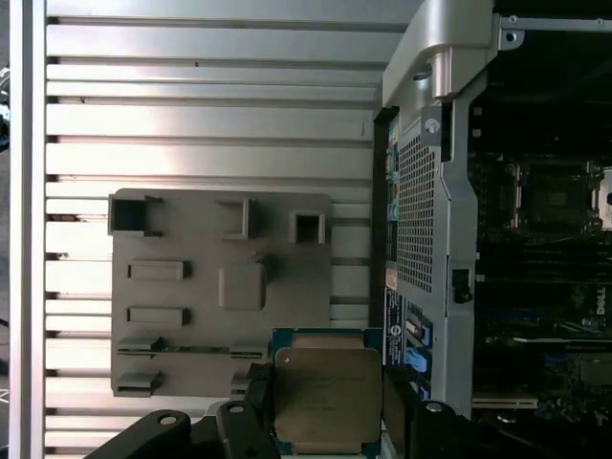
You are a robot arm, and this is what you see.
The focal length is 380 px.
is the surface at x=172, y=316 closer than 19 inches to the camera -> Yes
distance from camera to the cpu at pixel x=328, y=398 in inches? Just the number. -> 5.7
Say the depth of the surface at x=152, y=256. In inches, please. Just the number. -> 14.7
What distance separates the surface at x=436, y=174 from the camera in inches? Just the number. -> 9.3
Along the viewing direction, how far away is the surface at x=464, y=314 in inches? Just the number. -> 8.5
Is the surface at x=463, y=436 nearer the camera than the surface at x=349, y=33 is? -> Yes
